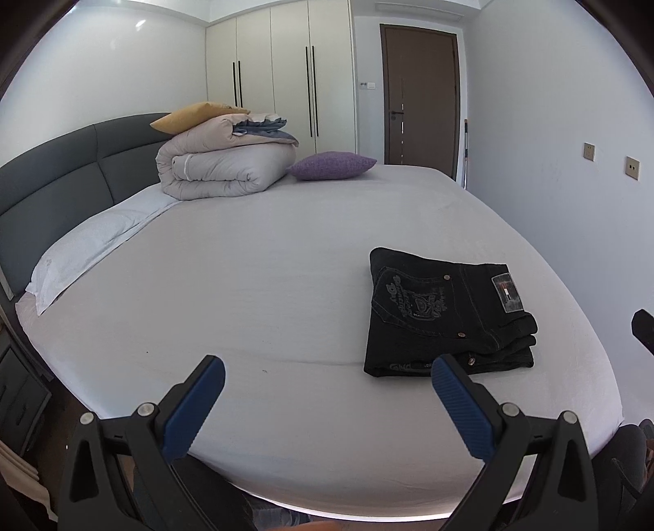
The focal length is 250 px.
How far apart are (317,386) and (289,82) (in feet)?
11.02

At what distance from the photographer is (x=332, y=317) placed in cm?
37.1

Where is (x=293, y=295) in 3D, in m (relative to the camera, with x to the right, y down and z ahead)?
(-0.060, 0.017, 0.422)

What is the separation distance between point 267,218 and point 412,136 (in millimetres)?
3076

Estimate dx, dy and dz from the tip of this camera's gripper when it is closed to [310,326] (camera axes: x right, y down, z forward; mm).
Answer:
(-27, 24, 225)

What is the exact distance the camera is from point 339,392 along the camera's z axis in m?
0.26

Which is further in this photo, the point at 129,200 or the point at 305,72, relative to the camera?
the point at 305,72

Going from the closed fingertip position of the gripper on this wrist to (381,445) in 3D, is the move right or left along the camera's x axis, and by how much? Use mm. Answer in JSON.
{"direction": "right", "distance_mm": 50}

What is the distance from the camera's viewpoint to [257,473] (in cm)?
18.6

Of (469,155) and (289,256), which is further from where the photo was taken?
(469,155)

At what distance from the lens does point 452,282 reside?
35.0 centimetres

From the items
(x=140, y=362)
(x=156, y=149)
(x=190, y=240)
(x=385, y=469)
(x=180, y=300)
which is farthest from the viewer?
(x=156, y=149)

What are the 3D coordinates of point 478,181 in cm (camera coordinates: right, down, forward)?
(165.5, -115.7, 229.0)

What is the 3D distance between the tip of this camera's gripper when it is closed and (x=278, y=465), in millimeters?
156

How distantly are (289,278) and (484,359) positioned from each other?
1.153 feet

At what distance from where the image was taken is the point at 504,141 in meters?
1.60

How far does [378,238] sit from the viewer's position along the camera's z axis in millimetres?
583

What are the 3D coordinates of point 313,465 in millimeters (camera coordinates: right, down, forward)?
(-15, 167, 191)

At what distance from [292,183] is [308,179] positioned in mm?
86

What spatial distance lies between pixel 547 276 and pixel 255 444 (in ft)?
1.98

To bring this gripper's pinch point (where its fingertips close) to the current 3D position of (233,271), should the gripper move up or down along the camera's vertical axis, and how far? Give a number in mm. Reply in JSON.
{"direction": "up", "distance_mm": 63}

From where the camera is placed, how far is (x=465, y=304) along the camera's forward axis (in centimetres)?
31.4

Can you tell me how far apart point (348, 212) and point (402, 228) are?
0.629 feet

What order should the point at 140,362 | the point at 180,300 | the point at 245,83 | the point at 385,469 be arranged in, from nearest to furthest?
1. the point at 385,469
2. the point at 140,362
3. the point at 180,300
4. the point at 245,83

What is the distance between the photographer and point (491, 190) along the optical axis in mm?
2017

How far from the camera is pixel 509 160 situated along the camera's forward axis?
62.41 inches

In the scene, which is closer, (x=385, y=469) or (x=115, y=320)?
(x=385, y=469)
